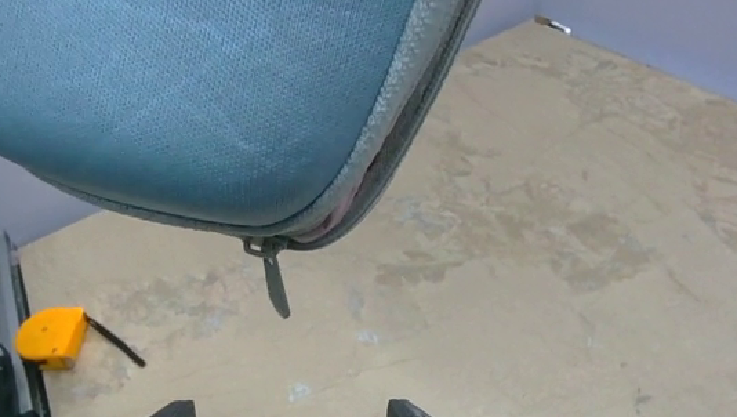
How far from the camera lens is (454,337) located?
463mm

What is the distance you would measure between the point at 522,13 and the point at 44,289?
27.35 inches

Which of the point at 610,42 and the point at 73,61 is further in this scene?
the point at 610,42

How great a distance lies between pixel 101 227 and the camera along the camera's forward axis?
620 millimetres

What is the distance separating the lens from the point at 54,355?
0.464m

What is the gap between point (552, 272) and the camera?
19.76 inches

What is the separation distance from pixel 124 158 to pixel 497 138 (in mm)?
594

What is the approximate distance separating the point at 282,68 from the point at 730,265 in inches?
19.78

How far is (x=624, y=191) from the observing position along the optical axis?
22.32 inches

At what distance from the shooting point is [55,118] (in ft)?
0.279

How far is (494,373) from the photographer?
43.4 centimetres

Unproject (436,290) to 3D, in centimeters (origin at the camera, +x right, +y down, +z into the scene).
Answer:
(5.5, 6.8, 50.1)

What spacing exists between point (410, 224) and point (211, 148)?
487 millimetres

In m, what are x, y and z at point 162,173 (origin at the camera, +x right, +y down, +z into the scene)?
(-0.030, -0.005, 0.084)

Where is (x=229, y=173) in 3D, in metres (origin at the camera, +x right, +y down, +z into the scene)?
(-0.019, -0.005, 0.082)

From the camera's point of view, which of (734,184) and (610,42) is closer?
(734,184)

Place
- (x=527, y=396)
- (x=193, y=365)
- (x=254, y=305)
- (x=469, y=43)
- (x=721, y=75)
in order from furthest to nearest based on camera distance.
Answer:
1. (x=469, y=43)
2. (x=721, y=75)
3. (x=254, y=305)
4. (x=193, y=365)
5. (x=527, y=396)

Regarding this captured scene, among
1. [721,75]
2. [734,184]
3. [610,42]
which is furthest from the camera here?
[610,42]

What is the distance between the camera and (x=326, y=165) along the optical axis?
0.083 meters

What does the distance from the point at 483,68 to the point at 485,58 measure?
0.084 feet

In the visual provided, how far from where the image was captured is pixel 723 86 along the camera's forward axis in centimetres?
66.8

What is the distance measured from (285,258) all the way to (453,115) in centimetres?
26.9
